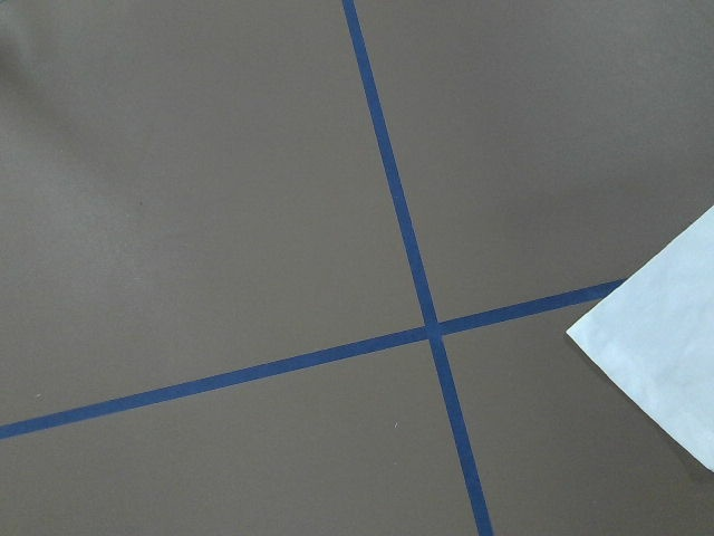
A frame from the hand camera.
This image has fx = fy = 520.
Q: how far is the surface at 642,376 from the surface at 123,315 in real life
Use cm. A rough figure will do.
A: It's about 39 centimeters.
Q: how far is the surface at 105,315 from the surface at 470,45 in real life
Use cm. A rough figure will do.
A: It's about 37 centimeters.
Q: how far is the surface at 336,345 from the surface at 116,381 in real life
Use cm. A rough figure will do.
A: It's about 17 centimeters.
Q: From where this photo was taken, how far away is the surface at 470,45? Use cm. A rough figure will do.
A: It's about 44 centimeters away.
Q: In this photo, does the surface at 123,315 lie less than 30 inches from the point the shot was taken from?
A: yes
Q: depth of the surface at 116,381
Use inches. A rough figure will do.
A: Estimated at 16 inches.
